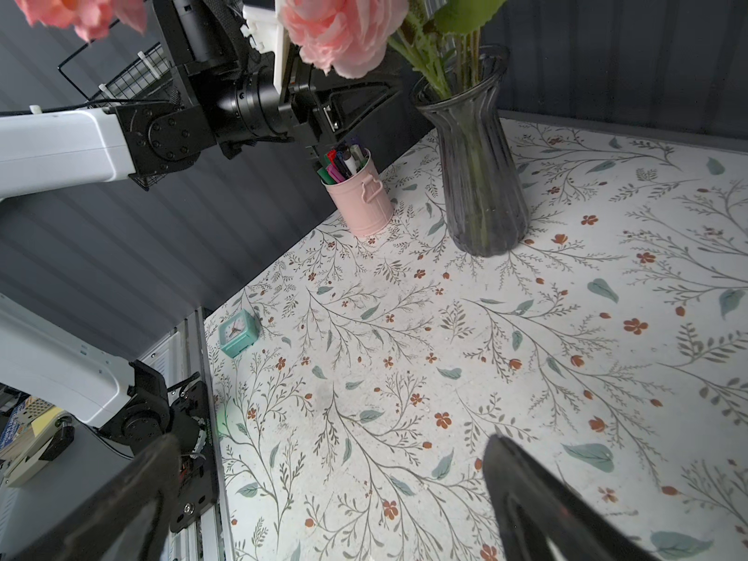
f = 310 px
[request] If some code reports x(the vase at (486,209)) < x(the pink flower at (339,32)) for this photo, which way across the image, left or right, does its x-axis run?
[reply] left
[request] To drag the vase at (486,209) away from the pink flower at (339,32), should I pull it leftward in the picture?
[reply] no
